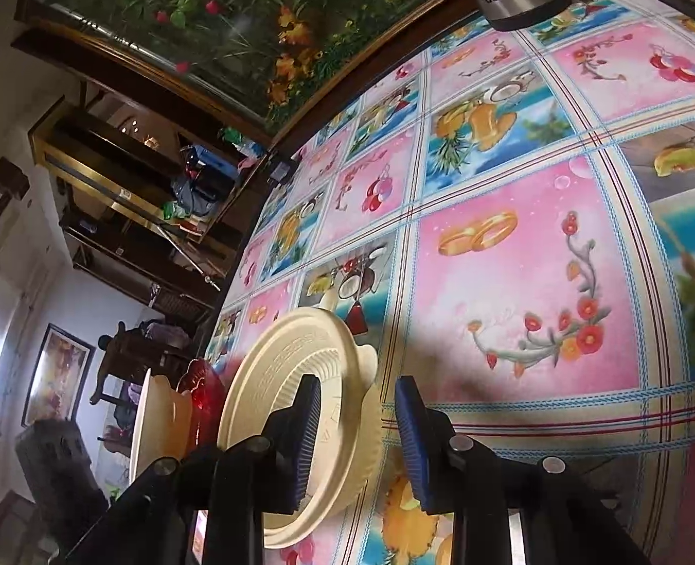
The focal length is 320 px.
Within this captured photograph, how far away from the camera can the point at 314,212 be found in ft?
1.319

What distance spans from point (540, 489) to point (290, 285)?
1.025ft

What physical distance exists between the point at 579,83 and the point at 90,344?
545.4 cm

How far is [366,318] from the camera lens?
219 mm

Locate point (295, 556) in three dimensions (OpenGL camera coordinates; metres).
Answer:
(-0.036, -0.181, -0.150)

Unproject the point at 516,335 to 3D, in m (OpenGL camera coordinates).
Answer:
(0.077, -0.023, -0.128)

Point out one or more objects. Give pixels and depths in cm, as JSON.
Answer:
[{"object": "fruit-and-flower tablecloth", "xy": [524, 267], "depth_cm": 14.0}]

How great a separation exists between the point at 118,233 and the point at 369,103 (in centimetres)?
404.1

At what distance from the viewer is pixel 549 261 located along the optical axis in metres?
0.130

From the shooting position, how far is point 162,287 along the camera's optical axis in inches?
141.00

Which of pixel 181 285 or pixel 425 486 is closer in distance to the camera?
pixel 425 486

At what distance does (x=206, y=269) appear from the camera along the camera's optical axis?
89.08 inches

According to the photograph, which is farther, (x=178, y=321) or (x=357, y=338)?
(x=178, y=321)

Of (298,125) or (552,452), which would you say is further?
(298,125)

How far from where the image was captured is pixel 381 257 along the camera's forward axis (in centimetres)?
23.8

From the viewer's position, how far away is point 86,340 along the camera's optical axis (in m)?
3.568

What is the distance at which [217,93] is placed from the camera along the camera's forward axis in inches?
51.17

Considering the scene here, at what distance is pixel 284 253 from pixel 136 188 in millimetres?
2166
